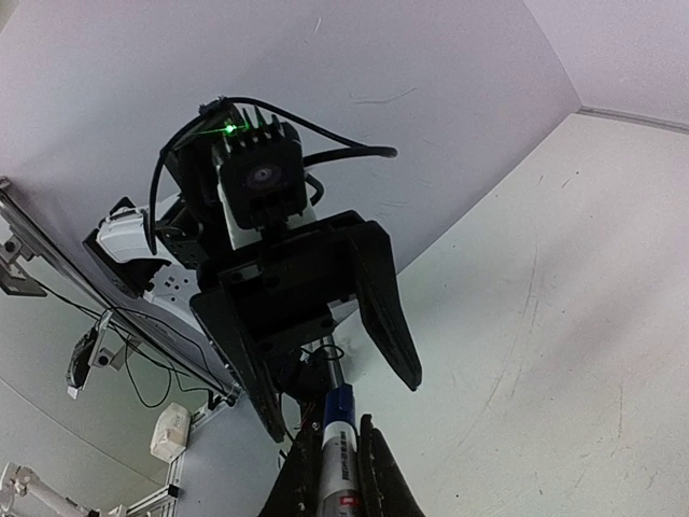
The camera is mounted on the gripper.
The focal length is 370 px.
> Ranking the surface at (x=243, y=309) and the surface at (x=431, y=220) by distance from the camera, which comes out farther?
The surface at (x=431, y=220)
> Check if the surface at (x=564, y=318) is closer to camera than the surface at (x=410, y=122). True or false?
True
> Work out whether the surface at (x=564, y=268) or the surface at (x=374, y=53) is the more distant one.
The surface at (x=374, y=53)
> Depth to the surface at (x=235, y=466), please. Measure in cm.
64.7 cm
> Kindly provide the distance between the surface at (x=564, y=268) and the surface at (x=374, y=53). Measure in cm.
48.3 cm
